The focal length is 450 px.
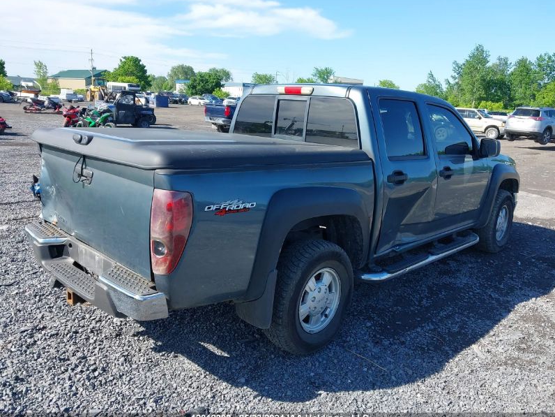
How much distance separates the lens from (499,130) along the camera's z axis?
24775mm

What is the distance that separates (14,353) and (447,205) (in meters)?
4.07

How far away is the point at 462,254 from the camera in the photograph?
19.4 feet

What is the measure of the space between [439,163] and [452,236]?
131 centimetres

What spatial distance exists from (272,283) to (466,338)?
1908 millimetres

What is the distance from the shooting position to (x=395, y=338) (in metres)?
3.69

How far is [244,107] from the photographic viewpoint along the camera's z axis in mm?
4888

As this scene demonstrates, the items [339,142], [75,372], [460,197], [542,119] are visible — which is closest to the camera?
[75,372]

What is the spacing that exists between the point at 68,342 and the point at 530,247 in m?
5.96

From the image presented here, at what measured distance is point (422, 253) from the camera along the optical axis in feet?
14.8

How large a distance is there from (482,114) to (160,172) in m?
27.3

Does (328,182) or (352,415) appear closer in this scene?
(352,415)

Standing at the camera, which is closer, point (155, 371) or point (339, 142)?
point (155, 371)

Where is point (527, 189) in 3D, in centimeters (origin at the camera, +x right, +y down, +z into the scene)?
(620, -47, 1102)

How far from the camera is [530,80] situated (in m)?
76.1

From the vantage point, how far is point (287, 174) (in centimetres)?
298

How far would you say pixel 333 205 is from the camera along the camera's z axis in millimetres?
3247

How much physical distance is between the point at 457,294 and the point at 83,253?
360cm

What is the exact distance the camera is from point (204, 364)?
3195 millimetres

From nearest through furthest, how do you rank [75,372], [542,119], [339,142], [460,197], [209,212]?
[209,212] → [75,372] → [339,142] → [460,197] → [542,119]

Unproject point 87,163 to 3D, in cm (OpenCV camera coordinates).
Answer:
(-127, -30, 300)

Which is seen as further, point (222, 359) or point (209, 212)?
point (222, 359)

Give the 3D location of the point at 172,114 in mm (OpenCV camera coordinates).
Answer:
(-9141, -8146, 39070)
